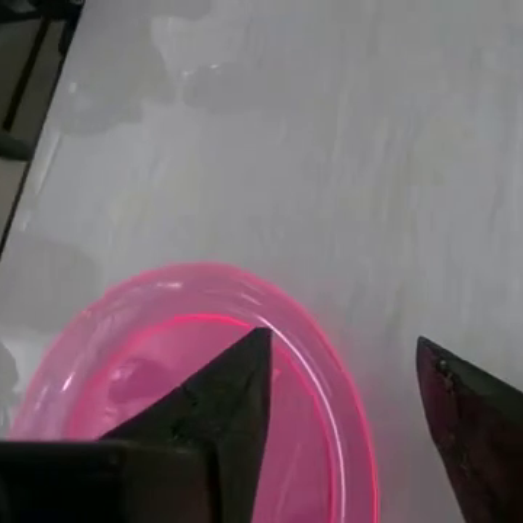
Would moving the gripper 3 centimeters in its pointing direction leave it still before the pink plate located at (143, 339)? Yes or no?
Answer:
Yes.
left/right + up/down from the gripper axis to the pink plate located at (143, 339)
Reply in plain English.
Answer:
In the end effector's frame, pointing the fingers straight at the pink plate located at (143, 339) calls for a shift of 7.2 centimeters left and 4.2 centimeters down.
